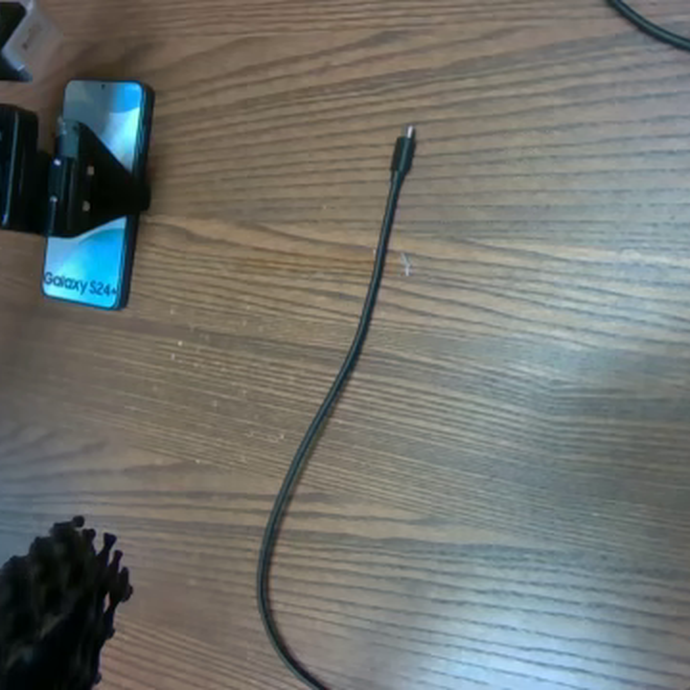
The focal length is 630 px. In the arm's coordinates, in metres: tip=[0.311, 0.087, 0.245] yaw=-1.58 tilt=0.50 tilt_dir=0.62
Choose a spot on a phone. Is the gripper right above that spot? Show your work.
Phone: at (89, 259)
Going straight down, the gripper lands at: (570, 395)
Offset right in the image ≈ -0.330 m
Offset up in the image ≈ 0.080 m
Image right, in the arm's axes = (cos(yaw), sin(yaw)) = (cos(-1.58), sin(-1.58)) = (-0.009, -1.000)
Image up, in the arm's axes = (-sin(yaw), cos(yaw)) = (1.000, -0.009)
Move = offset right × image right + offset up × image up = -0.330 × (-0.009, -1.000) + 0.080 × (1.000, -0.009) = (0.083, 0.329) m
New position = tip + move = (0.311, 0.087) + (0.083, 0.329) = (0.394, 0.416) m
Length of the move = √(0.083² + 0.329²) = 0.339 m
Lined up (within 0.02 m)? 0.339 ≥ 0.02, so no
